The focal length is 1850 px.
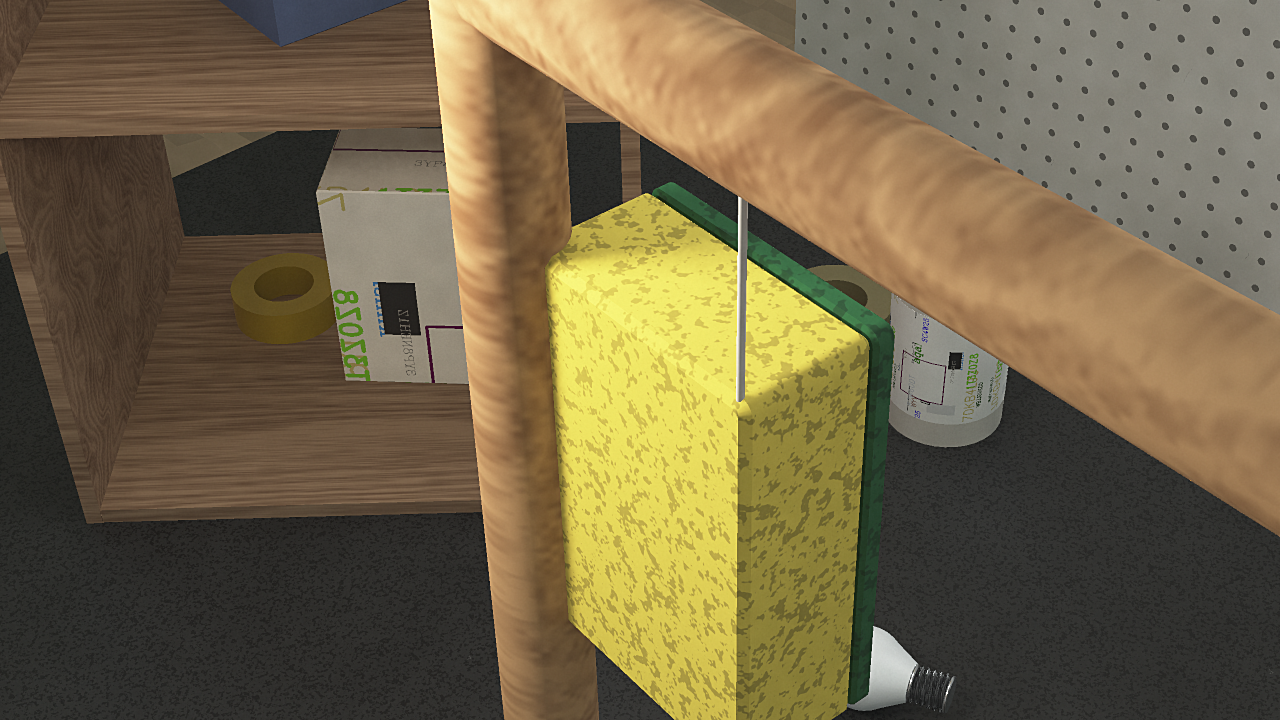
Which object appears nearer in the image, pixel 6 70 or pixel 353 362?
pixel 6 70

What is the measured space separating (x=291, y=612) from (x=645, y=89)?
1.889 feet

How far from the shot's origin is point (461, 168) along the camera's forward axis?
377 mm

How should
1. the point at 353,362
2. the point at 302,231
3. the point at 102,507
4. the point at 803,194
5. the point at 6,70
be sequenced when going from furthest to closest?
the point at 302,231 > the point at 353,362 > the point at 102,507 > the point at 6,70 > the point at 803,194

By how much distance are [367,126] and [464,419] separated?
21.8 cm

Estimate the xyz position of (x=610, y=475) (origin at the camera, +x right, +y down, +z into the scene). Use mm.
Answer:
(-6, 25, 407)

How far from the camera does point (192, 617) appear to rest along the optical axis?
841 mm

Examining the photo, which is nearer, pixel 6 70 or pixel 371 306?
pixel 6 70

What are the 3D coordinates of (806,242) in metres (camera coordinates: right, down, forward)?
(0.095, -0.067, 1.059)

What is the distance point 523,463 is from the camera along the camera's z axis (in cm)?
42.3

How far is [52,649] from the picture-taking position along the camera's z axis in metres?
0.827

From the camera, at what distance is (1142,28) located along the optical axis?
1239mm

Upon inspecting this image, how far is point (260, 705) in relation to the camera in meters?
0.799

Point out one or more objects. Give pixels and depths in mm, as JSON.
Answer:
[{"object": "sponge", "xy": [710, 483], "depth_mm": 372}]

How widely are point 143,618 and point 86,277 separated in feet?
0.538

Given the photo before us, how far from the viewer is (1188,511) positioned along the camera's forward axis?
880 mm

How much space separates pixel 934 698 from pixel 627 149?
0.261 meters

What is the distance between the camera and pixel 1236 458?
23.9 centimetres
